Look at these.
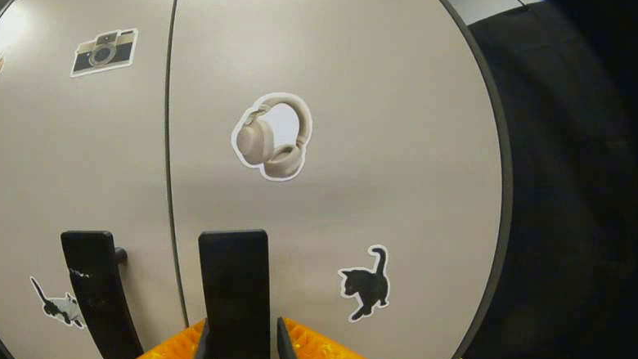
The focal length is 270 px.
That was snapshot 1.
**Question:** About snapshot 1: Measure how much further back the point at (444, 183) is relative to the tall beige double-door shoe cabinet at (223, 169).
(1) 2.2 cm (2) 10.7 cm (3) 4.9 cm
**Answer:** (3) 4.9 cm

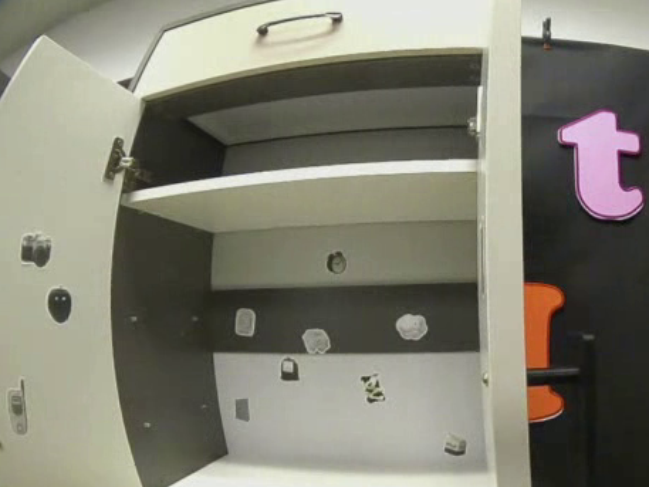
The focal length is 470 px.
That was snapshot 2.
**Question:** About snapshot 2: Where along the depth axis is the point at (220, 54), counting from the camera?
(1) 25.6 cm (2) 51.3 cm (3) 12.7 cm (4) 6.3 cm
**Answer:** (2) 51.3 cm

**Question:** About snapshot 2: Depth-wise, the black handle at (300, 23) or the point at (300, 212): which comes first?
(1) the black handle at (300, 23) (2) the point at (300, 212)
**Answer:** (1) the black handle at (300, 23)

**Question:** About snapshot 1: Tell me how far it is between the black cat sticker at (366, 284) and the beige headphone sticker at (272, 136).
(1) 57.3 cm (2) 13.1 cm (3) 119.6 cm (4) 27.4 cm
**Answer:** (2) 13.1 cm

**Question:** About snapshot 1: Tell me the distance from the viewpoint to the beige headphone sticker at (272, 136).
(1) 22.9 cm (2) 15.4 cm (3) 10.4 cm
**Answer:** (2) 15.4 cm

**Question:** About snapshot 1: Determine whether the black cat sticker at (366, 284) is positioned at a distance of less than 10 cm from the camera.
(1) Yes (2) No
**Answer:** (2) No

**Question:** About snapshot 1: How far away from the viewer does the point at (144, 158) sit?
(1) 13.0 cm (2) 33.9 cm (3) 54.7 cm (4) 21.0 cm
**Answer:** (1) 13.0 cm

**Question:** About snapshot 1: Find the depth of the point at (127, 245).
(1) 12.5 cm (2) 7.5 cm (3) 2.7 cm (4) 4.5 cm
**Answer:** (1) 12.5 cm

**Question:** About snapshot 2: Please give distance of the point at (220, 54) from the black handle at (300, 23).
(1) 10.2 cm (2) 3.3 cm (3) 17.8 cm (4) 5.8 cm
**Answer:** (1) 10.2 cm

